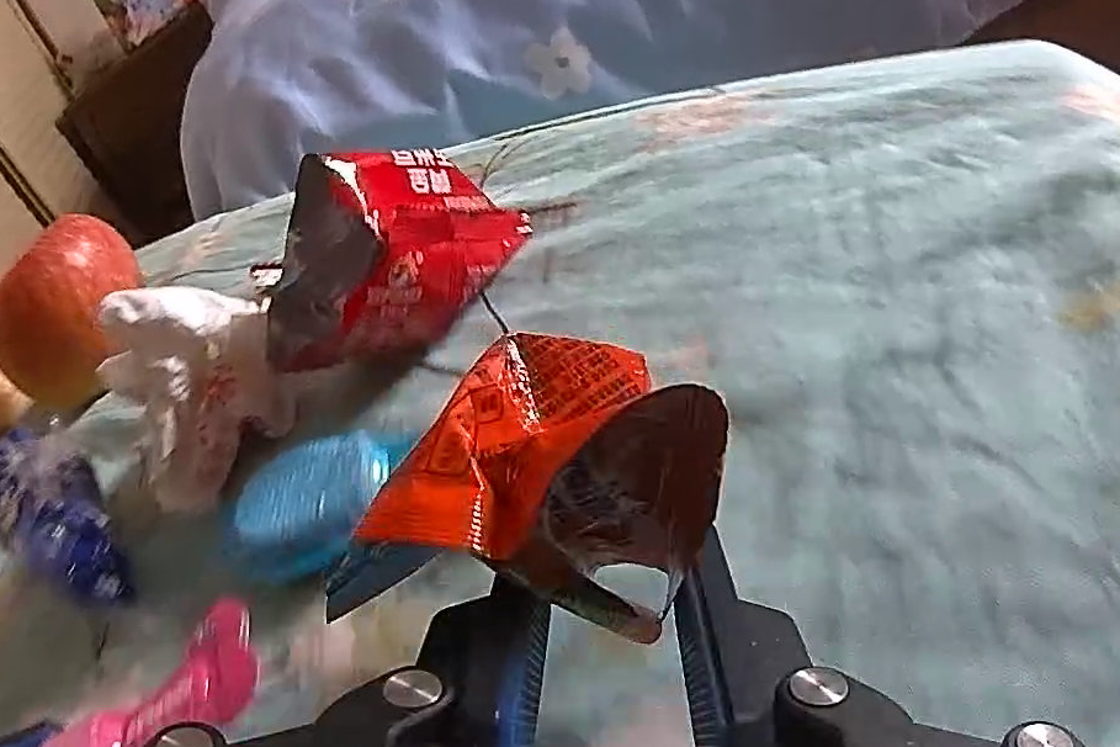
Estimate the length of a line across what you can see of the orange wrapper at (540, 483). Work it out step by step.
Real size ~ 4.4 cm
Opposite edges: (395, 472), (717, 498)
Size in pixels = sqrt((717 - 395)**2 + (498 - 472)**2) = 323 px
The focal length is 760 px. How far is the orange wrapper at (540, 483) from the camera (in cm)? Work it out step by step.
Distance from the camera = focal length * real size / size in pixels = 760 * 4.4 / 323 = 10.4 cm
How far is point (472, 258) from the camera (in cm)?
22.6
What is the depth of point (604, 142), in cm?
27.6
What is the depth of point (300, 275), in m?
0.20
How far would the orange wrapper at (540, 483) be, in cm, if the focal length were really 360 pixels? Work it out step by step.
Distance from the camera = focal length * real size / size in pixels = 360 * 4.4 / 323 = 4.9 cm
